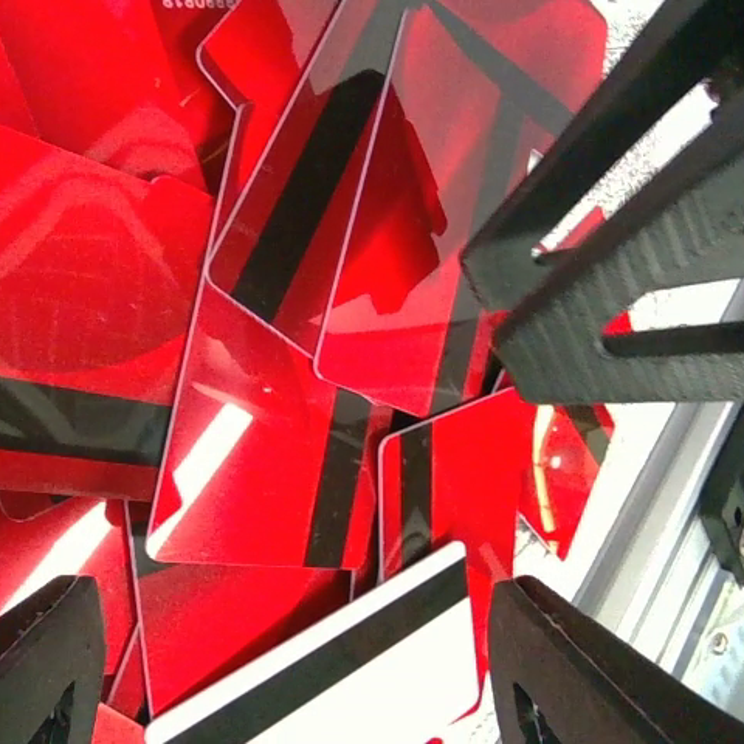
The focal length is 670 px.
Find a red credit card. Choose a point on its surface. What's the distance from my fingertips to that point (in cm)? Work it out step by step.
Where the fingertips would meet: pixel (299, 612), depth ≈ 9.5 cm
Red credit card: pixel (58, 290), depth ≈ 10.7 cm
Ahead = object depth − fingertip depth = 10.7 − 9.5 = 1.2 cm
Right of the fingertips ≈ -3.8 cm
Down from the fingertips ≈ -4.7 cm
Straight-line distance = √(ahead² + right² + down²) = √(1.2² + (-3.8)² + (-4.7)²) = 6.2 cm
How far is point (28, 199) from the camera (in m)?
0.104
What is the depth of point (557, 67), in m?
0.188
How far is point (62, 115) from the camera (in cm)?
10.7
